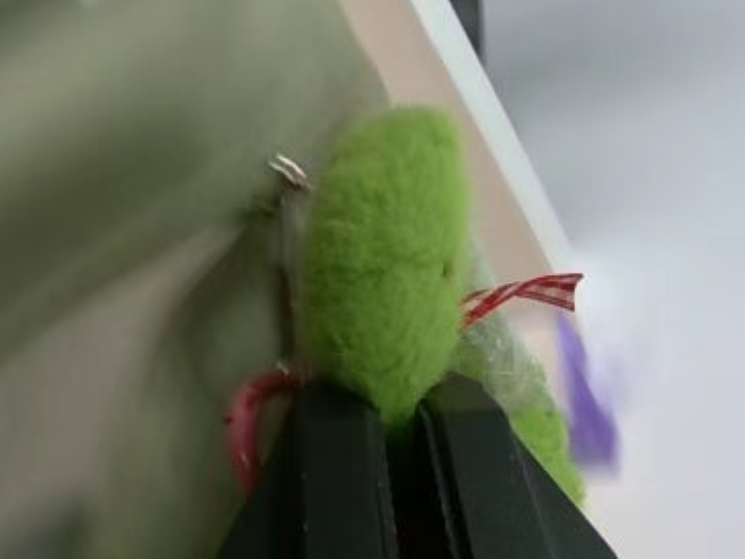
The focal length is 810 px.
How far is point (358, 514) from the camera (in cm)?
6.7
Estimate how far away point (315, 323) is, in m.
0.084
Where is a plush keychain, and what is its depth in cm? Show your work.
Position in the image: (386, 315)
Edges: (408, 420), (423, 110)
Apparent span = sqrt((423 - 408)^2 + (420 - 110)^2) = 310 px
Actual span: about 3.3 cm
Distance from the camera = focal length * actual span / apparent span = 810 * 3.3 / 310 = 8.6 cm
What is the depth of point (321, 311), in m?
0.083
